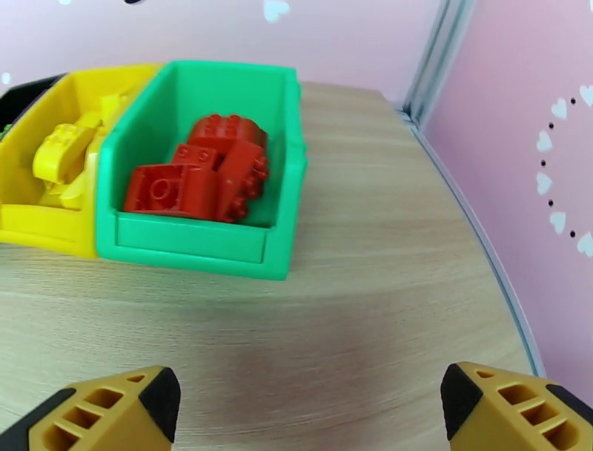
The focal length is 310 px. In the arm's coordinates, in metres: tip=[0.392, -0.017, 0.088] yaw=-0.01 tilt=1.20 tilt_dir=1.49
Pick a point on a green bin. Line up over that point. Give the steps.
Green bin: at (200, 248)
Where the gripper would land: (282, 417)
Gap right in the picture ~ -0.052 m
Gap up in the picture ~ 0.078 m
Picture right, in the arm's axes = (cos(yaw), sin(yaw)) = (cos(-0.01), sin(-0.01)) = (1.000, -0.010)
Picture up, in the arm's axes = (-sin(yaw), cos(yaw)) = (0.010, 1.000)
Move = gap right * picture right + gap up * picture up = -0.052 * (1.000, -0.010) + 0.078 * (0.010, 1.000) = (-0.051, 0.079) m
Goal = tip + move = (0.392, -0.017) + (-0.051, 0.079) = (0.341, 0.062) m
Distance to move = sqrt((-0.051)**2 + 0.079**2) = 0.094 m
Lined up to begin with (within 0.02 m)? 0.094 >= 0.02, so no
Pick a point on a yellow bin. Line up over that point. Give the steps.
Yellow bin: at (44, 222)
Where the gripper would land: (282, 417)
Gap right in the picture ~ -0.164 m
Gap up in the picture ~ 0.076 m
Picture right, in the arm's axes = (cos(yaw), sin(yaw)) = (cos(-0.01), sin(-0.01)) = (1.000, -0.010)
Picture up, in the arm's axes = (-sin(yaw), cos(yaw)) = (0.010, 1.000)
Move = gap right * picture right + gap up * picture up = -0.164 * (1.000, -0.010) + 0.076 * (0.010, 1.000) = (-0.163, 0.078) m
Goal = tip + move = (0.392, -0.017) + (-0.163, 0.078) = (0.229, 0.061) m
Distance to move = sqrt((-0.163)**2 + 0.078**2) = 0.181 m
Lined up to begin with (within 0.02 m)? 0.181 >= 0.02, so no
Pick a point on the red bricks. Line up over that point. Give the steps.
Red bricks: at (200, 178)
Where the gripper would land: (282, 417)
Gap right in the picture ~ -0.059 m
Gap up in the picture ~ 0.114 m
Picture right, in the arm's axes = (cos(yaw), sin(yaw)) = (cos(-0.01), sin(-0.01)) = (1.000, -0.010)
Picture up, in the arm's axes = (-sin(yaw), cos(yaw)) = (0.010, 1.000)
Move = gap right * picture right + gap up * picture up = -0.059 * (1.000, -0.010) + 0.114 * (0.010, 1.000) = (-0.058, 0.115) m
Goal = tip + move = (0.392, -0.017) + (-0.058, 0.115) = (0.334, 0.098) m
Distance to move = sqrt((-0.058)**2 + 0.115**2) = 0.129 m
Lined up to begin with (within 0.02 m)? 0.129 >= 0.02, so no
